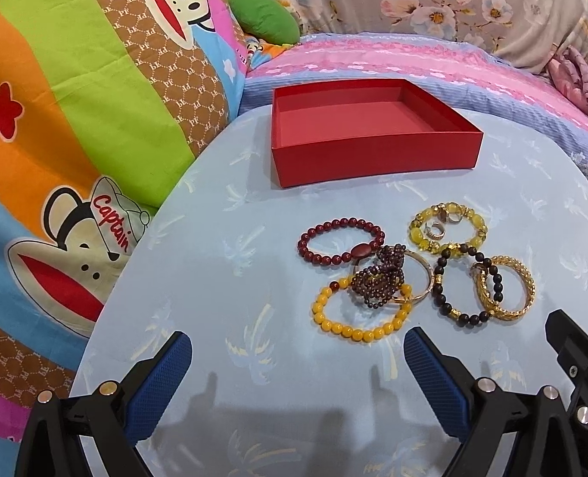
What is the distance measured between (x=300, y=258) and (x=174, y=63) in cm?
35.9

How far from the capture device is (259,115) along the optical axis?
450mm

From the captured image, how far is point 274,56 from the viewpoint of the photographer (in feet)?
2.26

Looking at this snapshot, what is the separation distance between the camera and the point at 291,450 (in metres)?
0.12

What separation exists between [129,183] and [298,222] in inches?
8.73

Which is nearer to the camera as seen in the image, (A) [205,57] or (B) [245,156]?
(B) [245,156]

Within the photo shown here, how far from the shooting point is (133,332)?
18.7cm

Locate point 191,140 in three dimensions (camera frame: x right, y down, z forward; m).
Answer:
(-0.156, -0.152, 0.365)

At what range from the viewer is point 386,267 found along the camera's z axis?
0.569 feet

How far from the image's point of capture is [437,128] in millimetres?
327

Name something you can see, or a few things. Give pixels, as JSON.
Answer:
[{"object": "empty red box", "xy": [375, 132]}]

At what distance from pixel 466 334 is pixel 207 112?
0.45 meters

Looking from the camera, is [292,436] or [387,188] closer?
[292,436]

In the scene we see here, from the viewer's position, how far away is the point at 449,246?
185 mm

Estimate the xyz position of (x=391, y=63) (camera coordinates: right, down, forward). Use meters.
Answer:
(0.244, -0.448, 0.534)

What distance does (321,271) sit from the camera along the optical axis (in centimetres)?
20.4

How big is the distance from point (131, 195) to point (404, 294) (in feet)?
1.08

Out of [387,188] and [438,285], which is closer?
[438,285]
